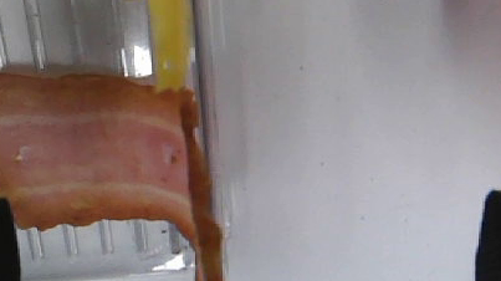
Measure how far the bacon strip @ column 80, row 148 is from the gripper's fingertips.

About 77 millimetres.

